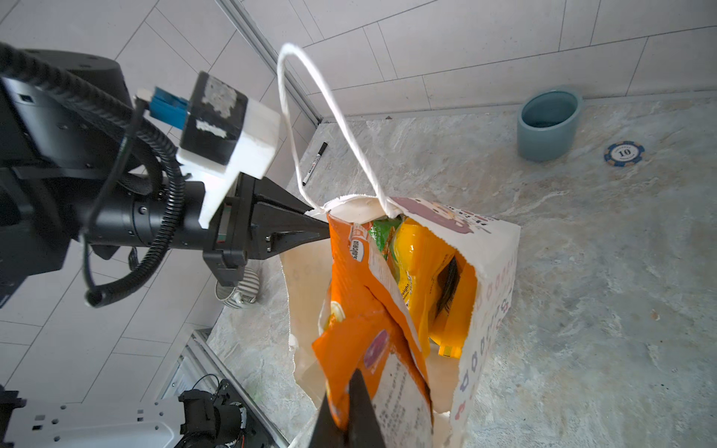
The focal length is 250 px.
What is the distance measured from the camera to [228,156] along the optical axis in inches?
5.61

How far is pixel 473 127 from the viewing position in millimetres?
521

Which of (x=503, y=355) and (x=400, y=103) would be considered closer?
(x=503, y=355)

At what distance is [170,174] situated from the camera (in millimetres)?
164

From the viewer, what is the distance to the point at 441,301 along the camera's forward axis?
280mm

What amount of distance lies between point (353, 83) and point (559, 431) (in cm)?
75.2

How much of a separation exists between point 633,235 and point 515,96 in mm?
309

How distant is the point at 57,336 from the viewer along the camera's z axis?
0.54 metres

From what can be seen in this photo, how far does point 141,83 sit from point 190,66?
11.2 centimetres

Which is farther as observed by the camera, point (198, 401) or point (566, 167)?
point (198, 401)

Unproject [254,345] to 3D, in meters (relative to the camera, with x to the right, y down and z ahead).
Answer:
(-0.217, 0.234, 0.602)

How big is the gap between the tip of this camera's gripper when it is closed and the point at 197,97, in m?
0.14

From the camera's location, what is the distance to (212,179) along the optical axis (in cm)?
15.6

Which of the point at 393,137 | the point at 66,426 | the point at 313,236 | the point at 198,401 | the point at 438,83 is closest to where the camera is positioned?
the point at 313,236

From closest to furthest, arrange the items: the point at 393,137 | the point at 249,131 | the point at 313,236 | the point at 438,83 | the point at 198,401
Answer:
1. the point at 249,131
2. the point at 313,236
3. the point at 198,401
4. the point at 438,83
5. the point at 393,137

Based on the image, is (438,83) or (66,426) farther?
(438,83)

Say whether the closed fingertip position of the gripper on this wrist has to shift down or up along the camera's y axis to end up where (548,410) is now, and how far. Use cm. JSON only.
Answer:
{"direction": "down", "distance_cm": 14.4}

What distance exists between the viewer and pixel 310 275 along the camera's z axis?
28.1cm

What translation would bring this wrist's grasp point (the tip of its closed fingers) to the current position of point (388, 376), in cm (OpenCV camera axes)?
(1.8, -0.1, 0.4)

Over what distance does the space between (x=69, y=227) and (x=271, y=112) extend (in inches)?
7.01

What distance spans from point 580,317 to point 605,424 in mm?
110

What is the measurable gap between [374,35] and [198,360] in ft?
2.82

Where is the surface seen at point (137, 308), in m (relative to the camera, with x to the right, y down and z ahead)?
(-0.520, 0.155, 0.628)

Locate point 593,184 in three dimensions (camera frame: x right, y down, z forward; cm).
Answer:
(37.1, -7.9, 37.4)

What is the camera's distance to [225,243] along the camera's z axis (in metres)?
0.20

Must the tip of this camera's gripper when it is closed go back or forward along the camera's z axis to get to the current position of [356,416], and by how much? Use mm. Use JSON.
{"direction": "back", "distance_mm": 26}

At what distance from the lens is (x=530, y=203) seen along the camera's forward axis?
410mm
